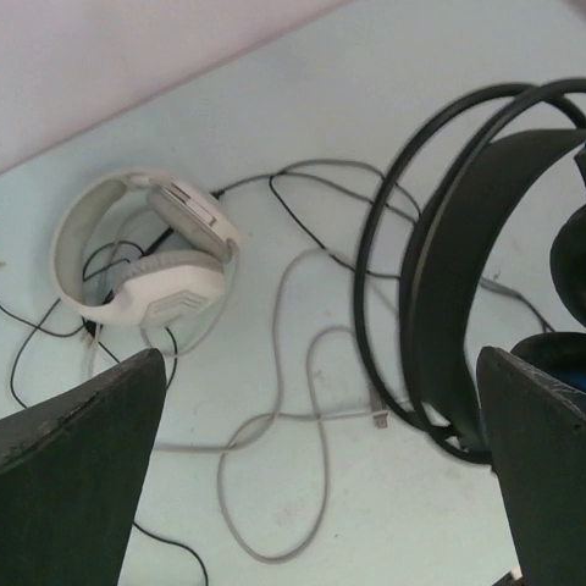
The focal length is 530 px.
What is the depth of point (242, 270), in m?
0.62
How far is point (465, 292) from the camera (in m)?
0.21
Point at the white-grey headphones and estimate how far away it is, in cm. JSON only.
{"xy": [172, 281], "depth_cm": 51.2}
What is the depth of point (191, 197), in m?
0.54
